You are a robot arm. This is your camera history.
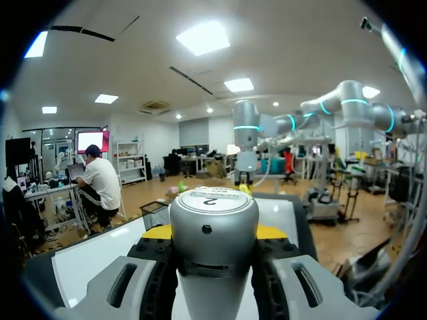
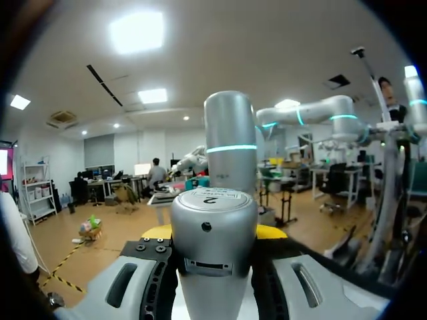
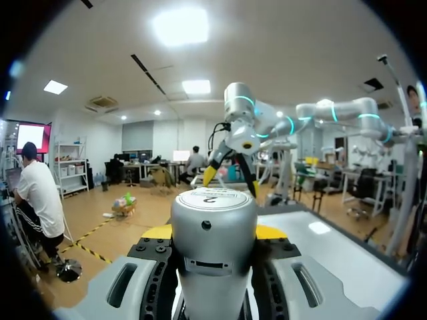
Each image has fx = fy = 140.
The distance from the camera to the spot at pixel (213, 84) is 2.8m.
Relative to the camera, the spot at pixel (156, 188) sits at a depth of 4.1m.
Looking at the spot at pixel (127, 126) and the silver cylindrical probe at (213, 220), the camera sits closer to the silver cylindrical probe at (213, 220).
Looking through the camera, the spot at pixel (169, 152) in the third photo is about 4.8m away.
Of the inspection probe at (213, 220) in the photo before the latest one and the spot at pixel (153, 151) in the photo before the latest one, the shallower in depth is the inspection probe at (213, 220) in the photo before the latest one.
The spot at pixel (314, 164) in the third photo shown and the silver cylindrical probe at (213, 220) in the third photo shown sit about 4.9m from each other.
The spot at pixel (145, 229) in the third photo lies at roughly 1.7m from the camera.
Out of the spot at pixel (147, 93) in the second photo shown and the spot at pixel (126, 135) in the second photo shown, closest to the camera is the spot at pixel (147, 93) in the second photo shown.
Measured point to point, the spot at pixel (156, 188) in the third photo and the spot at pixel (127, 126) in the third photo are 2.9m apart.
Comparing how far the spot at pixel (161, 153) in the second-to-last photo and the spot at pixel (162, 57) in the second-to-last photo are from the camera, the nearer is the spot at pixel (162, 57) in the second-to-last photo.
